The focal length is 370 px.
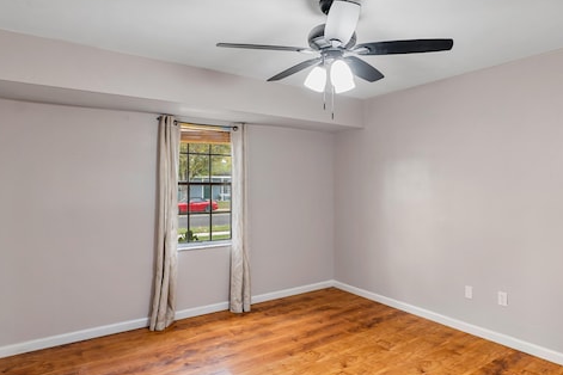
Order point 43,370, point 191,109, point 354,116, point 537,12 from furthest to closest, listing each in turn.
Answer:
point 354,116, point 191,109, point 43,370, point 537,12

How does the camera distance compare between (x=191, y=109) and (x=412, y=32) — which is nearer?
(x=412, y=32)

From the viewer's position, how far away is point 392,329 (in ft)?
11.8

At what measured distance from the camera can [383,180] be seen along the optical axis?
14.4ft

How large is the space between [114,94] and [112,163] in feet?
2.69

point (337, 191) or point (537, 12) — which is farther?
point (337, 191)

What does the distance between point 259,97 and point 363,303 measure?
8.75 ft

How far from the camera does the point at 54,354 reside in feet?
10.8

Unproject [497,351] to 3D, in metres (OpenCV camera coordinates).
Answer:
(1.84, 1.40, 3.04)

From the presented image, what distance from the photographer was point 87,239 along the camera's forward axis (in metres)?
3.62

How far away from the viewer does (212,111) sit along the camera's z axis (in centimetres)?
372

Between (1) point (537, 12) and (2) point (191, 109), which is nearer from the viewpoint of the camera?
(1) point (537, 12)

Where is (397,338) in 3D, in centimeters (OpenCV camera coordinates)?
(108, 140, 338)

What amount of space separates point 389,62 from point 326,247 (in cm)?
273

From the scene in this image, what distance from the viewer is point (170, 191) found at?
3.90 m

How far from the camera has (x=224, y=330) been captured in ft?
12.2

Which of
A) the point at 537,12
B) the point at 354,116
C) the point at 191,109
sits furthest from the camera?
the point at 354,116

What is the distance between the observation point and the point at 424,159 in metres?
3.88

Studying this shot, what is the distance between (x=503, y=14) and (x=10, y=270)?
4.22 m

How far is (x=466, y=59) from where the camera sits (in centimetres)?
307

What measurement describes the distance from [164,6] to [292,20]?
80cm

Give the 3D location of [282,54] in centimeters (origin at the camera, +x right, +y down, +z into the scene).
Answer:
(2, -109, 306)

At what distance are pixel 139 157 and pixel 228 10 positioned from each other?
6.60 feet
